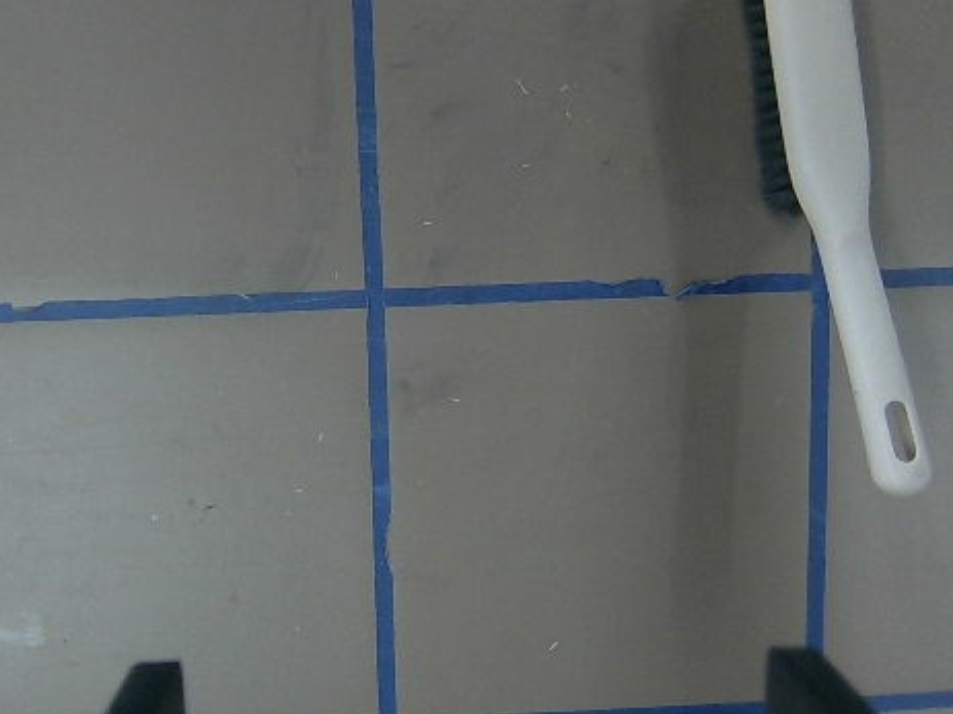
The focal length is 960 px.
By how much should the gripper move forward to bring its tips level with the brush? 30.5 cm.
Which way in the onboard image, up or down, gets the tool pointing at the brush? Up.
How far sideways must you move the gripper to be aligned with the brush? Right 18.0 cm.
